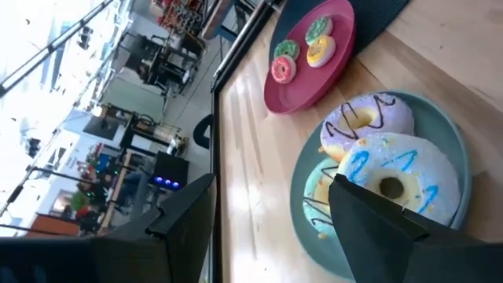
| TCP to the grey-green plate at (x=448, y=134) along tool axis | 3.6 in. |
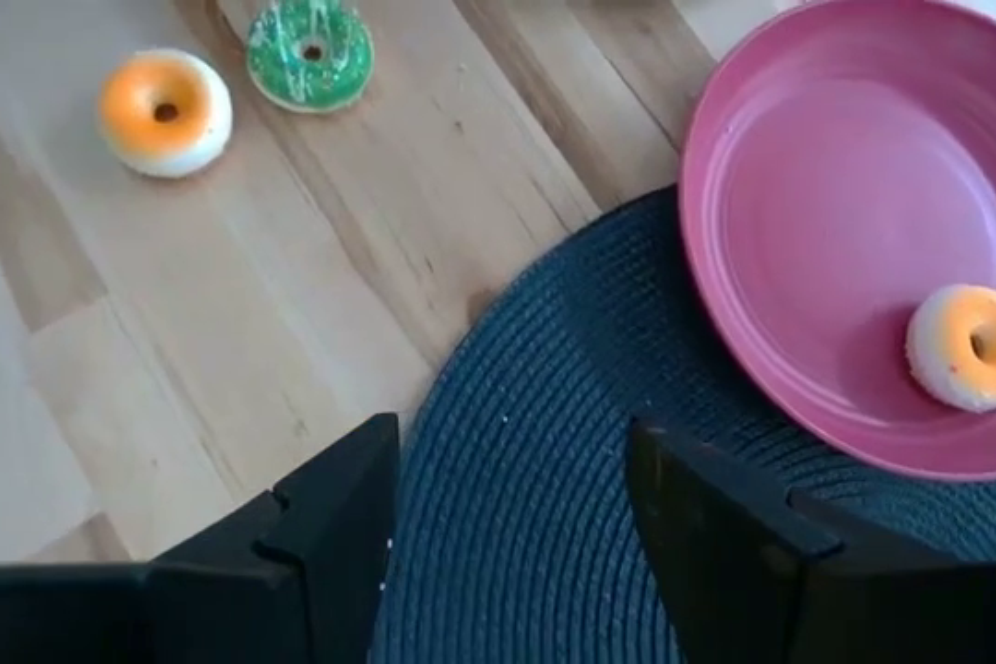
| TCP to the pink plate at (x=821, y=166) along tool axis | 6.8 in. |
